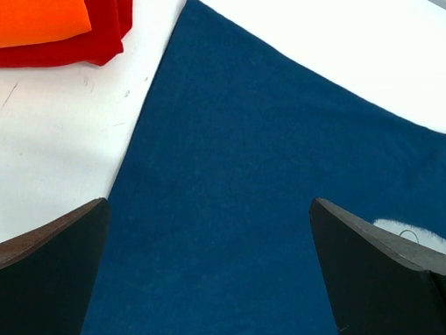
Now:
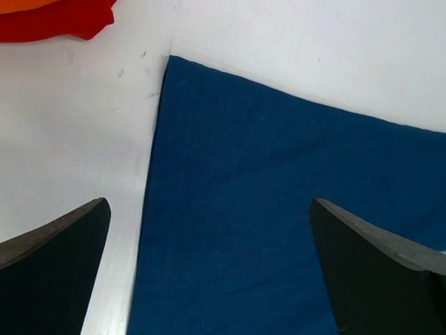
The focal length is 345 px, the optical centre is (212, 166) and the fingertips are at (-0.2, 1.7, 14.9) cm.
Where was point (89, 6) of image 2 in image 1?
[103, 38]
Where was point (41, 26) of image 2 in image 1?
[65, 54]
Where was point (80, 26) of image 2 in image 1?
[95, 55]
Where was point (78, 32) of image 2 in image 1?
[93, 59]
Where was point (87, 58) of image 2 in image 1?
[99, 81]
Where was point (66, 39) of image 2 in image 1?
[83, 64]
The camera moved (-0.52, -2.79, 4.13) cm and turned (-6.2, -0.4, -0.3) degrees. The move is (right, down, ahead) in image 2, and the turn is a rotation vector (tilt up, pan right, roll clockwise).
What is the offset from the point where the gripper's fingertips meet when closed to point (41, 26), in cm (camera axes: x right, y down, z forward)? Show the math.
In image 1: (65, 54)
Lens distortion: small
Without the rotation = (65, 54) rotated by (6.2, 0.4, 0.3) degrees = (62, 11)
Disparity in x = 62 - 41 = 21 px
Pixels from centre = 62 - 212 = -150 px
Depth = (focal length × move right - pixels from centre × move ahead) / disparity = (345 × (-0.52) - (-150) × 4.13) / 21 = (-179.4 - (-619.5)) / 21 = 440.1 / 21 = 21.0 cm
Right of the camera = (x - centre x) × depth / focal length = (41 - 212) × 21.0 / 345 = -10.4 cm
Down from the camera = (y - centre y) × depth / focal length = (26 - 166) × 21.0 / 345 = -8.5 cm
Offset = (right, down, depth) - fingertips = (-10.4, -8.5, 21.0) - (-0.2, 1.7, 14.9) = (-10.2, -10.2, 6.1) cm
Would the fingertips close on that exact spot? no
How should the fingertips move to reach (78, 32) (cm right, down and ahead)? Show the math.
In image 1: (93, 59)
Lens distortion: small
Without the rotation = (93, 59) rotated by (6.2, 0.4, 0.3) degrees = (92, 16)
Disparity in y = 16 - 32 = -16 px
Pixels from centre = 16 - 166 = -150 px
Depth = (focal length × move down - pixels from centre × move ahead) / disparity = (345 × (-2.79) - (-150) × 4.13) / (-16) = (-962.55 - (-619.5)) / (-16) = -343.05 / (-16) = 21.4 cm
Right of the camera = (x - centre x) × depth / focal length = (78 - 212) × 21.4 / 345 = -8.3 cm
Down from the camera = (y - centre y) × depth / focal length = (32 - 166) × 21.4 / 345 = -8.3 cm
Offset = (right, down, depth) - fingertips = (-8.3, -8.3, 21.4) - (-0.2, 1.7, 14.9) = (-8.1, -10.0, 6.5) cm
Would the fingertips close on that exact spot? no
